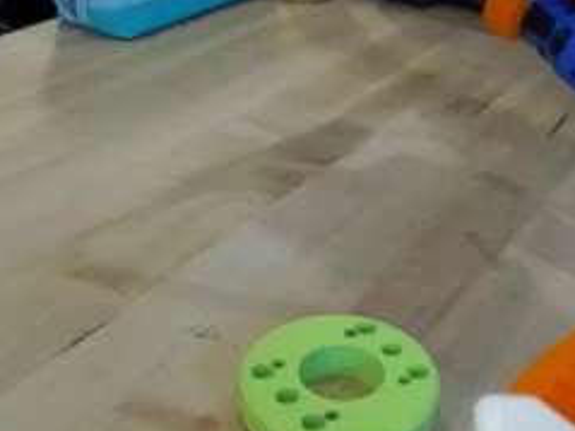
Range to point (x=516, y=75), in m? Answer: The depth is 0.766 metres.
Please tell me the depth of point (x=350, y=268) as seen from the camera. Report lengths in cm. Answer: That's 50.6 centimetres.
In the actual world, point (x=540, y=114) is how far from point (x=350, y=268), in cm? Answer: I get 28.0 centimetres.
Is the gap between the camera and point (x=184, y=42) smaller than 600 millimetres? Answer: no
